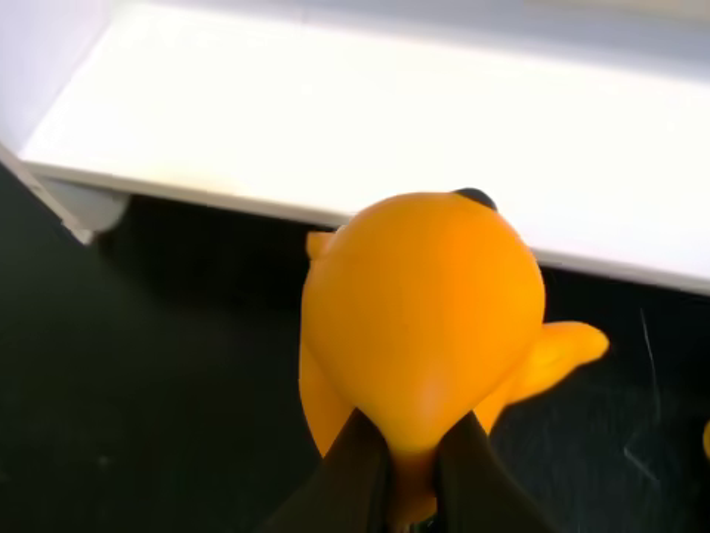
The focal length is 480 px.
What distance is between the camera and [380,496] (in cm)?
7.0

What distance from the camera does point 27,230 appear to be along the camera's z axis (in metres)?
0.357

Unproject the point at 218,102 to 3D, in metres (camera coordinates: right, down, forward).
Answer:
(-0.079, -0.095, 0.283)

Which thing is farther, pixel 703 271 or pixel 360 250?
pixel 703 271

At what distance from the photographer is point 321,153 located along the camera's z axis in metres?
0.260

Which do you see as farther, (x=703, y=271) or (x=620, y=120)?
(x=620, y=120)

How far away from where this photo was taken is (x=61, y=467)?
277 millimetres

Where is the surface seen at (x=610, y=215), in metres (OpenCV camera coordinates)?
(0.128, -0.026, 0.232)

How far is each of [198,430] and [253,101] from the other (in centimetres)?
19.3

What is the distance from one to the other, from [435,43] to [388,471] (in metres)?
0.285

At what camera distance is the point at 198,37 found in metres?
0.311

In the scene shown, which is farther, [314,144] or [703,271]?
[314,144]

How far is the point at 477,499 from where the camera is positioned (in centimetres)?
6.3

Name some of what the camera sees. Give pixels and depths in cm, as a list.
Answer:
- orange toy (426, 320): 8.2 cm

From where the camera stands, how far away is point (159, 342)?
31.0cm

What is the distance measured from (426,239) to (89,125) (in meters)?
0.260

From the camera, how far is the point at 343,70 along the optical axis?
0.953 feet

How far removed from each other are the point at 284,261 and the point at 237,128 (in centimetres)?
9.8
